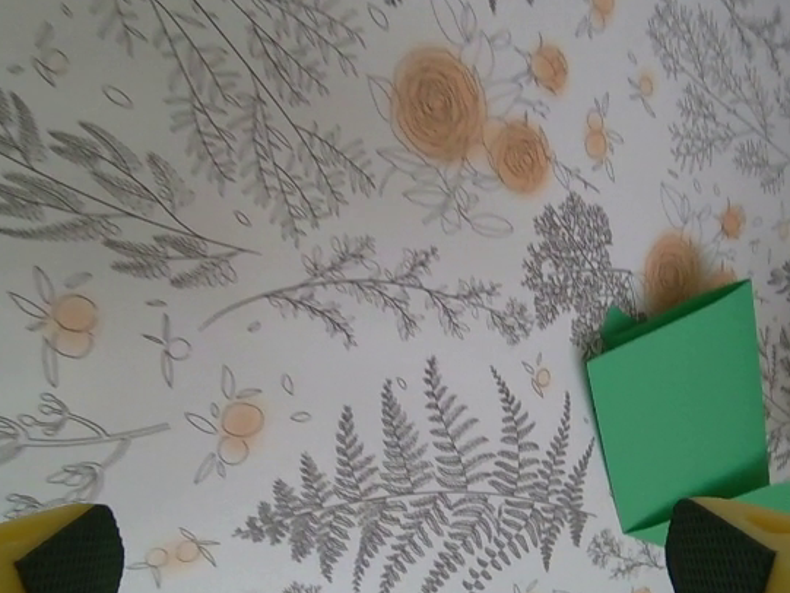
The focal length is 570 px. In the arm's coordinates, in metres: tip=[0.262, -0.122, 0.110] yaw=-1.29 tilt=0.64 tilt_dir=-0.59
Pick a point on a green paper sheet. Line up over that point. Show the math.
Green paper sheet: at (676, 396)
Spot straight below the gripper: (237, 414)
Offset right in the image: about 0.200 m
Offset up in the image: about -0.014 m (as if seen from straight overhead; perspective puts the point's pixel above the landing spot)
Image right, in the arm's axes = (cos(yaw), sin(yaw)) = (cos(-1.29), sin(-1.29)) = (0.277, -0.961)
Image up, in the arm's axes = (-sin(yaw), cos(yaw)) = (0.961, 0.277)
Move = offset right * image right + offset up * image up = 0.200 * (0.277, -0.961) + (-0.014) * (0.961, 0.277) = (0.042, -0.196) m
New position = tip + move = (0.262, -0.122) + (0.042, -0.196) = (0.304, -0.318) m
Length of the move = sqrt(0.042^2 + (-0.196)^2) = 0.200 m
Lined up already (within 0.02 m)? 0.200 >= 0.02, so no
